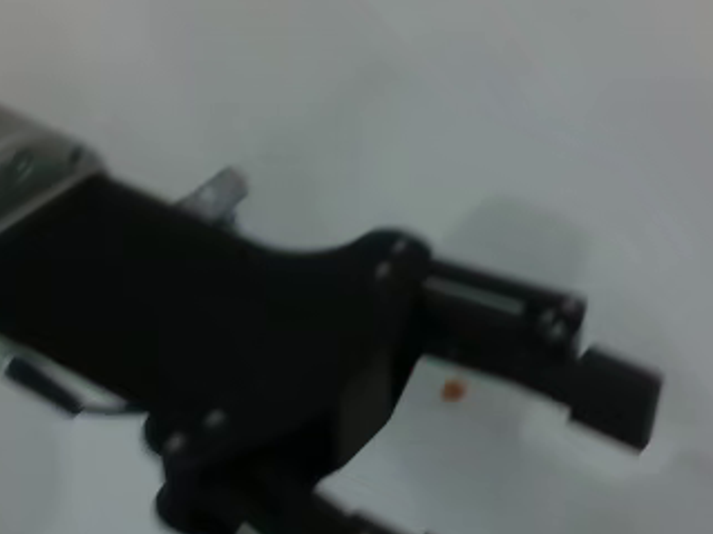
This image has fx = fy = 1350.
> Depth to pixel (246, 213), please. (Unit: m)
0.533
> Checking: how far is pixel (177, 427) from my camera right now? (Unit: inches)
9.7
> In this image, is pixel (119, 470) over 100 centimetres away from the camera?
no
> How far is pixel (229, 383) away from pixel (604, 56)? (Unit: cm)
31.8
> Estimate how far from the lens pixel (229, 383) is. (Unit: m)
0.253
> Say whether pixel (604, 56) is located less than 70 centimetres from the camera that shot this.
yes
